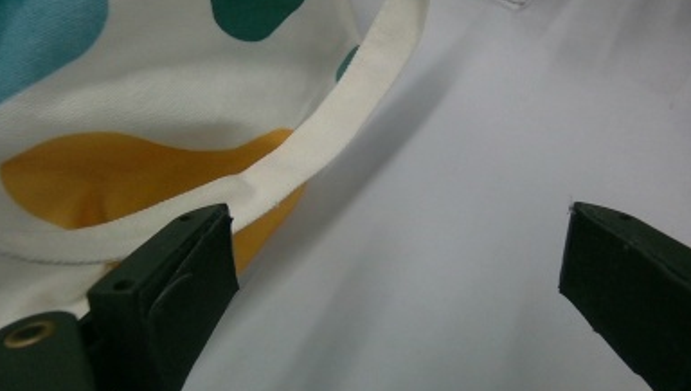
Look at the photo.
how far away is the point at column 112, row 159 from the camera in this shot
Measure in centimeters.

15 cm

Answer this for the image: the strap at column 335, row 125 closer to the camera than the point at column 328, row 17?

Yes

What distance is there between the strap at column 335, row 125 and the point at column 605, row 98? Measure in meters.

0.19 m

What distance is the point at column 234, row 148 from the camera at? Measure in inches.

7 in

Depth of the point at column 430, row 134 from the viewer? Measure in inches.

9 in

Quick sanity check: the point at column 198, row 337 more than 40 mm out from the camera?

Yes

